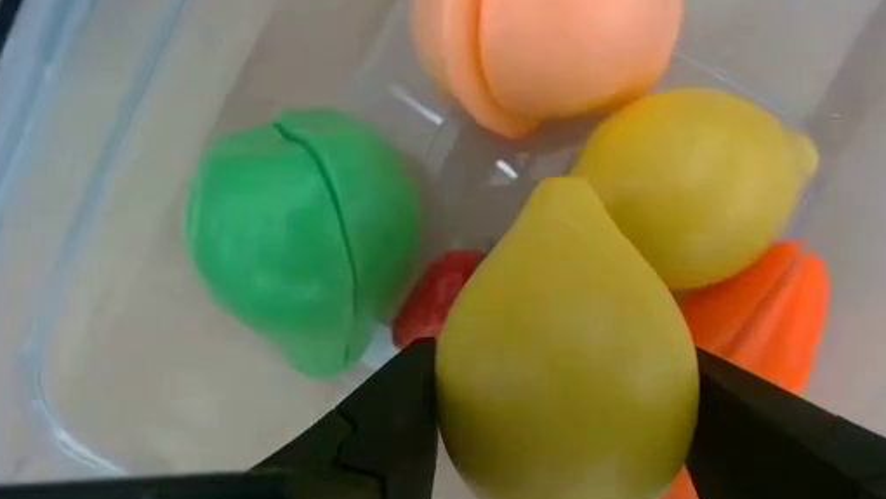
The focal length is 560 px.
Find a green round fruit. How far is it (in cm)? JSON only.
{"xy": [296, 232], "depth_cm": 10.4}
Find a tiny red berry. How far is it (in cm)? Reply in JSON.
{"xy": [435, 299], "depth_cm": 11.8}
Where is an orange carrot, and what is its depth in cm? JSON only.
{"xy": [765, 319], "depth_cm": 10.8}
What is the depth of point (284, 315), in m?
0.109
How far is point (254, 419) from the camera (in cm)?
15.5
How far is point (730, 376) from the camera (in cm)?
9.1
